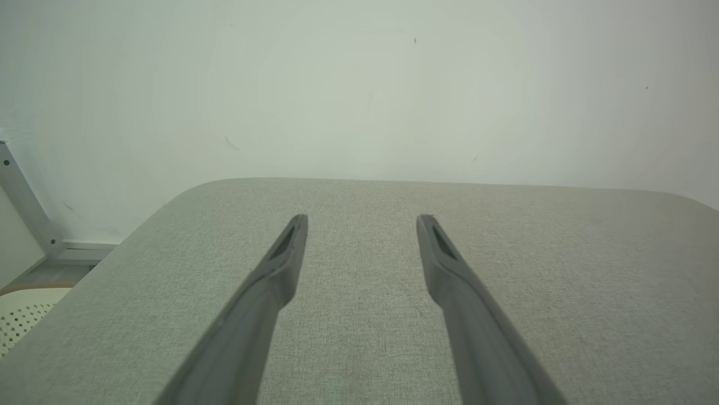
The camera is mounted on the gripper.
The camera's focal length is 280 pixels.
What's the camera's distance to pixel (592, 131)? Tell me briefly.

Approximately 62.4 centimeters.

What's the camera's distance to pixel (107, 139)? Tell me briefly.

Approximately 59.8 centimeters.

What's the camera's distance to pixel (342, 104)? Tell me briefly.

Approximately 58.5 centimeters.

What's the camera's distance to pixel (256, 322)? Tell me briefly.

Approximately 6.7 centimeters.

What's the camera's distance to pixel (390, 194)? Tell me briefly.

Approximately 43.9 centimeters.

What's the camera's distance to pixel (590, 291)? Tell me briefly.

Approximately 27.0 centimeters.

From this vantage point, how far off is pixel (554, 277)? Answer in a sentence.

That's 28.5 centimeters.

